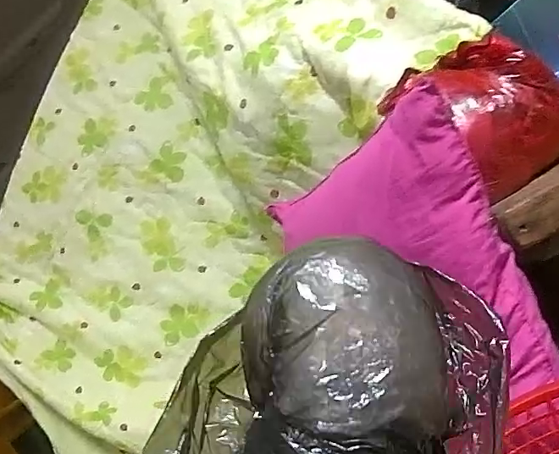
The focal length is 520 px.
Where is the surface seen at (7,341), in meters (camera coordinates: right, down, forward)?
(-0.762, 0.276, 1.280)

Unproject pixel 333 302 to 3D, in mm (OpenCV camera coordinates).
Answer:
(12, 17, 114)

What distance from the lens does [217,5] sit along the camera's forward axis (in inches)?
42.52

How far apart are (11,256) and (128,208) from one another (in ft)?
1.317

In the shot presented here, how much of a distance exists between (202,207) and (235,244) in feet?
0.401

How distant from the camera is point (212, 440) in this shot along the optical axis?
0.454 feet

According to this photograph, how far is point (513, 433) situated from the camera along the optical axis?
0.343 metres

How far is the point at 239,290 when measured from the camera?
1225 mm

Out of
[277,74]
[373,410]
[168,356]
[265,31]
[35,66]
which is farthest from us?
[35,66]

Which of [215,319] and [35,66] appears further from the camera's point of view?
[35,66]

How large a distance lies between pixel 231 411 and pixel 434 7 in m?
0.683

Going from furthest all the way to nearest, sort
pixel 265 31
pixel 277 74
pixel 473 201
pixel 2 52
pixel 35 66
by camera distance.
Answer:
1. pixel 35 66
2. pixel 2 52
3. pixel 265 31
4. pixel 277 74
5. pixel 473 201

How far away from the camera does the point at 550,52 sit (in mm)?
552

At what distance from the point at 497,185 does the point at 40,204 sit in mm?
1230

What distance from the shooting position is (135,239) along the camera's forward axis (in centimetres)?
127.9

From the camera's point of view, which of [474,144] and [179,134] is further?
[179,134]

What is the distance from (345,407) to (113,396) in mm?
1218

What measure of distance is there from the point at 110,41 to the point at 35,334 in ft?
2.692

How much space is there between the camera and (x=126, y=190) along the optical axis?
4.229 feet

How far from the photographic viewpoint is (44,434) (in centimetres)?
130.4

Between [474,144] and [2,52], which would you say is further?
[2,52]

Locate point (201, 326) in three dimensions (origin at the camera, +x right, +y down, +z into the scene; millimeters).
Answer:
(-190, 235, 1227)

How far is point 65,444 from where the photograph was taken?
4.134 ft
